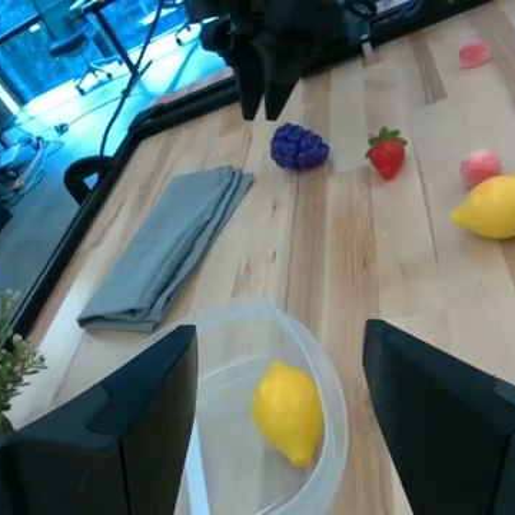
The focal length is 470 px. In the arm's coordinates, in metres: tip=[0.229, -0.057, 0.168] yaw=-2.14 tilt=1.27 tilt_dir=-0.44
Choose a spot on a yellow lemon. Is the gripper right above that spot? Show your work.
Yellow lemon: pixel (288, 412)
Where the gripper would land: below the image
Offset right in the image ~ -0.039 m
Offset up in the image ~ 0.080 m
Image right, in the arm's axes = (cos(yaw), sin(yaw)) = (cos(-2.14), sin(-2.14)) = (-0.539, -0.842)
Image up, in the arm's axes = (-sin(yaw), cos(yaw)) = (0.842, -0.539)
Move = offset right * image right + offset up * image up = -0.039 * (-0.539, -0.842) + 0.080 * (0.842, -0.539) = (0.088, -0.010) m
Target = tip + move = (0.229, -0.057) + (0.088, -0.010) = (0.317, -0.067) m
Distance to move = sqrt(0.088**2 + (-0.010)**2) = 0.089 m
Lined up (within 0.02 m)? 0.089 >= 0.02, so no
